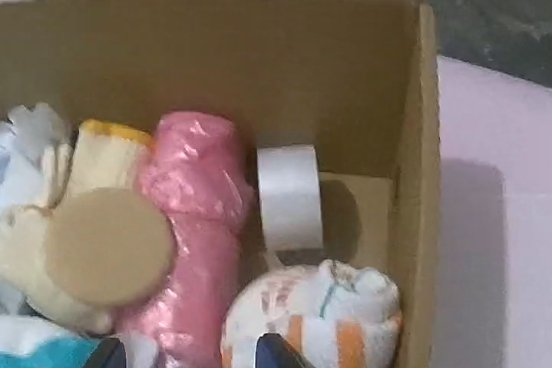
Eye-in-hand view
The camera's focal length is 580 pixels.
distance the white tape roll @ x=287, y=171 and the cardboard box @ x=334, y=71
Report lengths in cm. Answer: 4.7 cm
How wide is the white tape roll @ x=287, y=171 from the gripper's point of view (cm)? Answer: 2.5 cm
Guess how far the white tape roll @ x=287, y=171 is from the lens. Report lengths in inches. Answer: 9.6 in
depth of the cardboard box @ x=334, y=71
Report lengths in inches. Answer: 8.9 in
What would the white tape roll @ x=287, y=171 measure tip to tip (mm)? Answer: 45 mm
